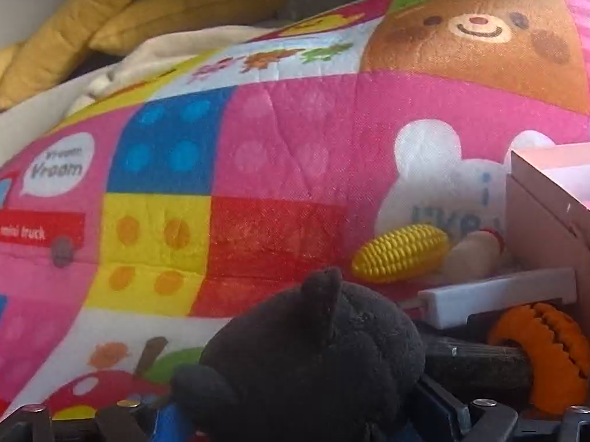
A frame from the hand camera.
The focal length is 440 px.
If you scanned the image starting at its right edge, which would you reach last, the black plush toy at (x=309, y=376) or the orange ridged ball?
The black plush toy.
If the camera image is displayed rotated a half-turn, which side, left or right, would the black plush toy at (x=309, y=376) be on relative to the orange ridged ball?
Right.
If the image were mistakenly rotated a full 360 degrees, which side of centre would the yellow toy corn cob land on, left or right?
Right.
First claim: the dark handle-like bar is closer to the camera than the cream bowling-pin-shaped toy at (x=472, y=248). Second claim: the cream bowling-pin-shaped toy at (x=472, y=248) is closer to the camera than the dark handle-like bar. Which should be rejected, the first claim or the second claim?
The second claim.
